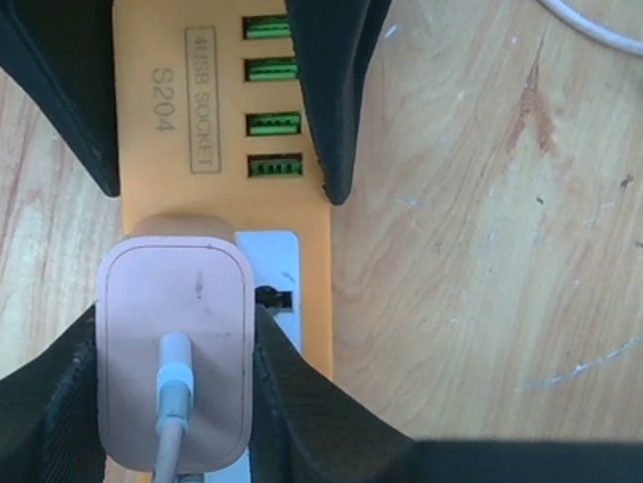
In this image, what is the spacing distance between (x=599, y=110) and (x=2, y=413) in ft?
0.552

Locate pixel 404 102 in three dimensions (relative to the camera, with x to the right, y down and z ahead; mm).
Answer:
(21, -37, 189)

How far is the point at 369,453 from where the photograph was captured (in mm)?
74

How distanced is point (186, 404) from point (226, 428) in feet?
0.048

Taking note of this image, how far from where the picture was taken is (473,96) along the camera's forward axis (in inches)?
7.48

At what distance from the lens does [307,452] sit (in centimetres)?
7.3

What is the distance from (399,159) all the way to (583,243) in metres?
0.054

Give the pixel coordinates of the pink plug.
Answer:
[153, 305]

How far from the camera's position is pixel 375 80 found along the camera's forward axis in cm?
18.7

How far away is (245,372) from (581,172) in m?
0.119

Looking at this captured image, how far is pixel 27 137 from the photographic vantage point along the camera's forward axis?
180mm

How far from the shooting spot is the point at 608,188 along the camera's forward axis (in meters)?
0.196

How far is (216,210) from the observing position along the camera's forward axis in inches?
6.15

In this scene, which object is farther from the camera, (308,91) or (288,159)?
(288,159)

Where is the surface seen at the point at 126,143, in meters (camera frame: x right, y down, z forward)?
(-0.045, -0.023, 0.153)

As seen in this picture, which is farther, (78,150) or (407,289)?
(407,289)

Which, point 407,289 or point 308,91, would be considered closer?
point 308,91

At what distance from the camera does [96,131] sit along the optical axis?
0.472ft
